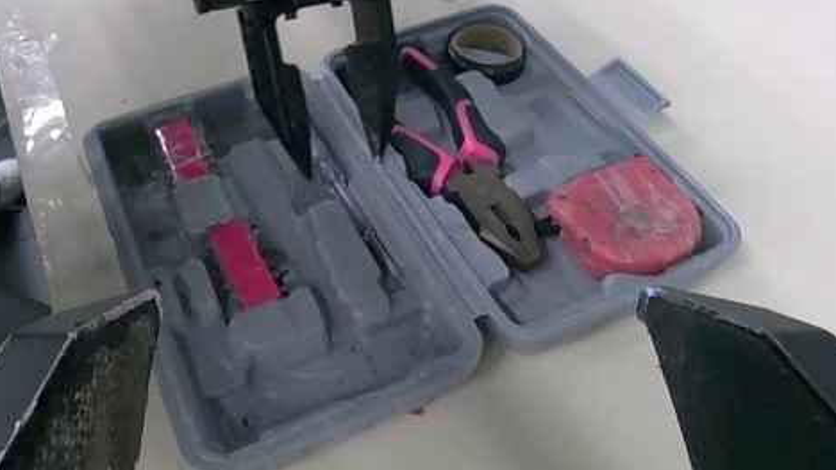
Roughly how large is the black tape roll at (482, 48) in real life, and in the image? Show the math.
Physical size ≈ 4.2 cm
Edges: (451, 36), (523, 64)
Size in pixels = √((523 - 451)² + (64 - 36)²) = 77 px
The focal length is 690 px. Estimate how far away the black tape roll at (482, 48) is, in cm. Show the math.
Distance = focal length × physical size / size in pixels = 690 × 4.2 / 77 = 37.6 cm
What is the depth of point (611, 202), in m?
0.296
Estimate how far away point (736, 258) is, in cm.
29.4
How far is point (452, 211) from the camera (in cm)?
30.3
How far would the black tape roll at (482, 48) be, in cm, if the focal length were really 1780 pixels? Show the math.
Distance = focal length × physical size / size in pixels = 1780 × 4.2 / 77 = 97.1 cm
